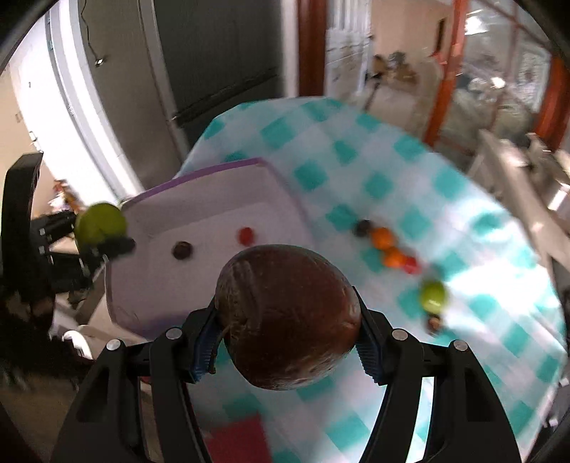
Measured from the camera, the box at [221, 185] is sixteen inches away.
From the viewpoint of this photo, the small dark fruit at [182, 250] is sixteen inches away.
A string stretched from the box at [221, 185] to the small dark fruit at [182, 250] would measure six inches.
Measured from the camera, the farther of the large dark brown fruit at [288, 321] and the small red fruit at [246, 235] is the small red fruit.
The checked tablecloth at [391, 160] sits sixteen inches from the camera.
Behind the spot at [262, 121], at a greater camera distance, sits the spot at [202, 78], by six inches.
